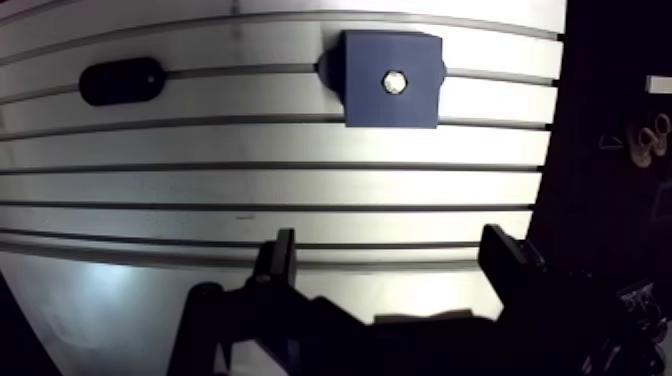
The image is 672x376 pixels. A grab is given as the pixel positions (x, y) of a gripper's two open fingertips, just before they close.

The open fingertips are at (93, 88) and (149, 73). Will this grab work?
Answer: No

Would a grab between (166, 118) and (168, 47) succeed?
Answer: No

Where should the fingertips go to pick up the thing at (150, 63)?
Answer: [[118, 51], [125, 109]]

